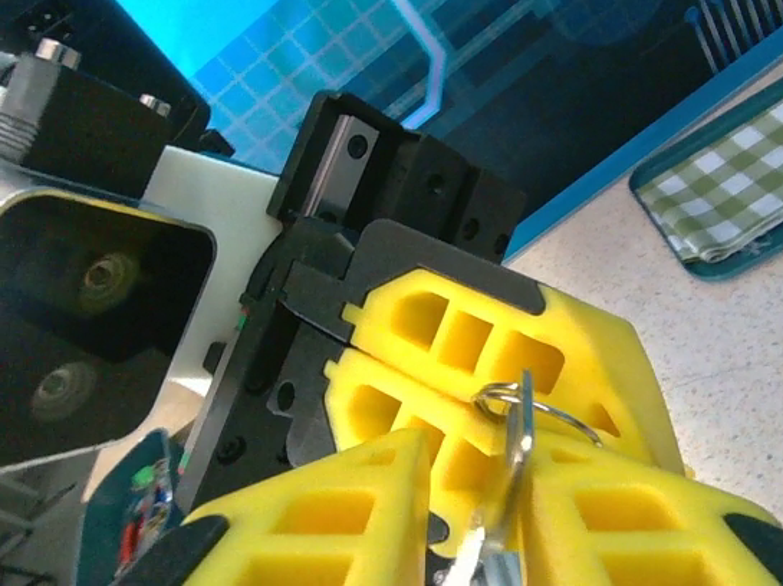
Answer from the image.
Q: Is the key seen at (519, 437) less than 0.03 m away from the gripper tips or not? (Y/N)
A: Y
